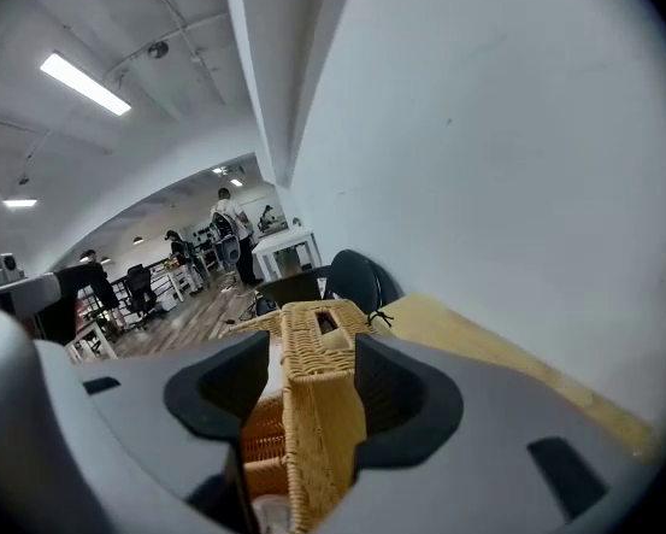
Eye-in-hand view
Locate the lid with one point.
(320, 324)

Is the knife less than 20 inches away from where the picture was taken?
No knife in this image

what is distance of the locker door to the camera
Locker door not visible

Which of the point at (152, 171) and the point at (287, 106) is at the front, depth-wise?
The point at (287, 106)

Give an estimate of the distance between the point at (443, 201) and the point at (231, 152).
121.4 inches

